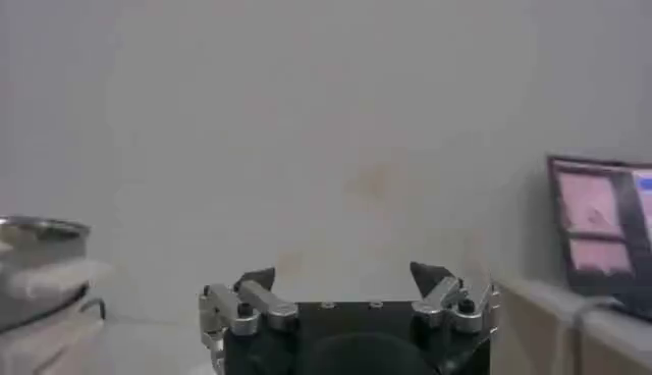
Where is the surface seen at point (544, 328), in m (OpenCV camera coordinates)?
(0.451, 0.284, 0.685)

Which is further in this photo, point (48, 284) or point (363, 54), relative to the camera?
point (363, 54)

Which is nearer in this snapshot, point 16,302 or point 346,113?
point 16,302

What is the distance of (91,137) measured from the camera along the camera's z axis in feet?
2.158

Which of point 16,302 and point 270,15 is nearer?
point 16,302

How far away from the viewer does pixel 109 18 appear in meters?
0.647

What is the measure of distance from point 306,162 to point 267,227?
15.0 cm

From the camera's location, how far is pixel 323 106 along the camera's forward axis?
2.164 ft

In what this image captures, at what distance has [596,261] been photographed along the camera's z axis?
1.941 ft

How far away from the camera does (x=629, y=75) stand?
2.261 ft

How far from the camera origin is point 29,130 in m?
0.657

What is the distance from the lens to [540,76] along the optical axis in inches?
26.69

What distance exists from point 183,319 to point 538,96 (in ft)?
2.800

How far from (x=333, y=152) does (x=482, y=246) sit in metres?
0.360

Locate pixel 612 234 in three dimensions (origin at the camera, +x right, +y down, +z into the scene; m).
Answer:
(0.533, 0.079, 0.614)

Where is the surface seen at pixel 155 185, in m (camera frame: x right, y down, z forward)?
(-0.345, -0.013, 0.658)

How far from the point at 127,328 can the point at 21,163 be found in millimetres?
394

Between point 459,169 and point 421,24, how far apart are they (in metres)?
0.300

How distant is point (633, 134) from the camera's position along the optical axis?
2.278ft

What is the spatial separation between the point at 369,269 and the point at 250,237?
0.247 meters

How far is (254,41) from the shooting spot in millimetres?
649
